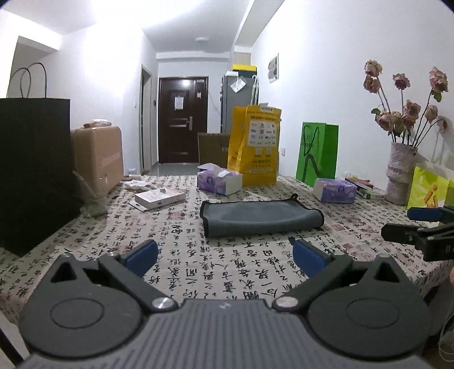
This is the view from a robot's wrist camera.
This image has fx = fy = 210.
- Could you estimate the x, y, z coordinates of the vase relative to the camera? I'd like them in millimeters, and the axes are x right, y down, z forward.
= (673, -119, 591)
